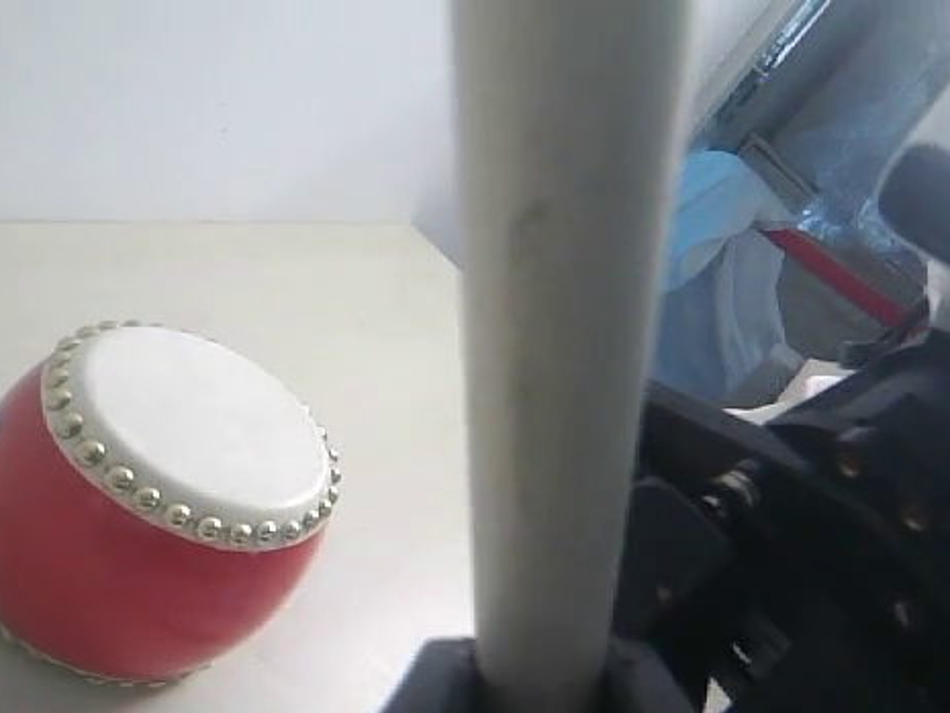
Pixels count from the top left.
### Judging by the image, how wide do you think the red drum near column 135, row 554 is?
13.2cm

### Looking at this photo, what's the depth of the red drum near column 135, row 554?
36.2cm

